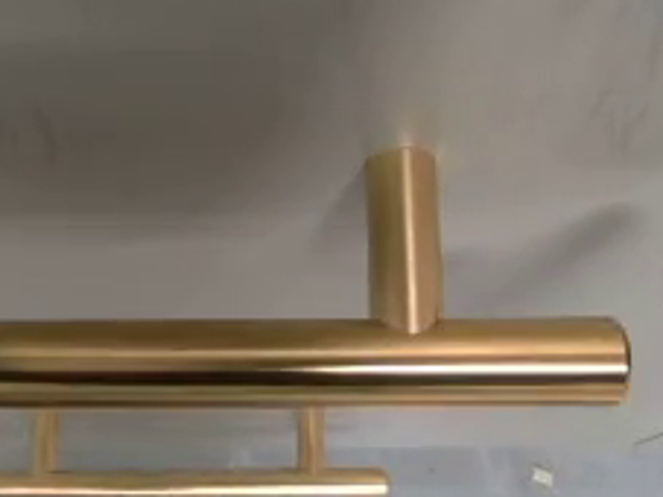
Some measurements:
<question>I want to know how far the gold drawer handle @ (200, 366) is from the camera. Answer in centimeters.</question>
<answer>Maybe 12.3 cm.</answer>
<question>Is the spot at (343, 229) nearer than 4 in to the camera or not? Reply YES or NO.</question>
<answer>NO.</answer>
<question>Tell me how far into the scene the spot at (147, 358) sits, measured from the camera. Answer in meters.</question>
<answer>0.122 m from the camera.</answer>
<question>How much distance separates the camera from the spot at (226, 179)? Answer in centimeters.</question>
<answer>It's 14.9 cm away.</answer>
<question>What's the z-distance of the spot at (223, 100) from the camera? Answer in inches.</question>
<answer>The camera is 5.0 in from the spot at (223, 100).</answer>
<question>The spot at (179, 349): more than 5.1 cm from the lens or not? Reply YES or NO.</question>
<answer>YES.</answer>
